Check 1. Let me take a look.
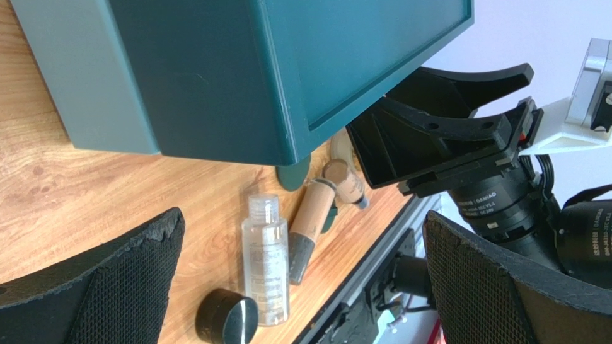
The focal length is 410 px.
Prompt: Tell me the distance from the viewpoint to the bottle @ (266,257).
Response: 0.358 m

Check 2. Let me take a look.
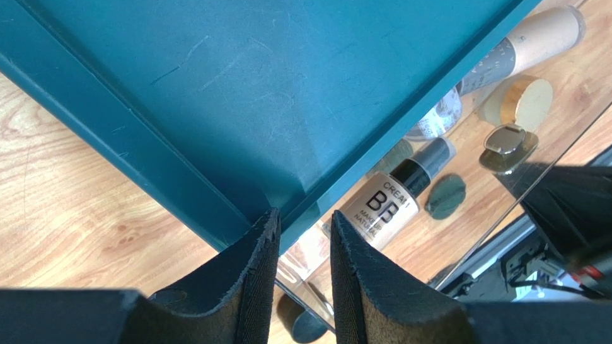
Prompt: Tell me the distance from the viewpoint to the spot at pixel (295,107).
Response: 0.139 m

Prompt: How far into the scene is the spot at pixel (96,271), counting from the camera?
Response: 0.294 m

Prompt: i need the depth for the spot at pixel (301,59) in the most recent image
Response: 0.133 m

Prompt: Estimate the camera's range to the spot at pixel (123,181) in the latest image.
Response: 0.279 m

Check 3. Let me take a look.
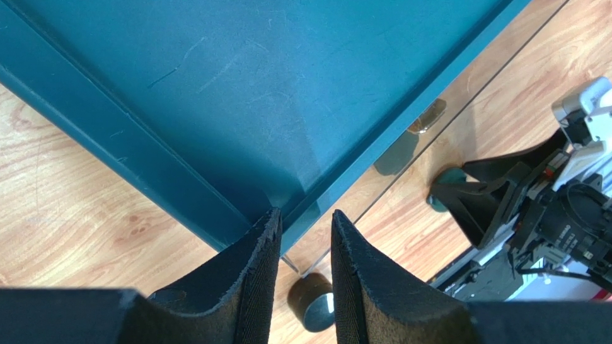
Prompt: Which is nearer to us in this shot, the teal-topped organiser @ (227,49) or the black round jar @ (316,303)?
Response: the teal-topped organiser

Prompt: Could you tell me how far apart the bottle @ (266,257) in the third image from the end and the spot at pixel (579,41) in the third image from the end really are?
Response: 0.653 m

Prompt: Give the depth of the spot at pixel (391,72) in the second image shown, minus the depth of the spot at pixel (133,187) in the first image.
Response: -0.128 m

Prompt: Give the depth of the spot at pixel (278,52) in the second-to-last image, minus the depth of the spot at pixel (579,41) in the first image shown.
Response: -0.546 m

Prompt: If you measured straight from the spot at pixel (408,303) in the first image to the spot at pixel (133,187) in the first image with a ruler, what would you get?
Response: 0.570 m

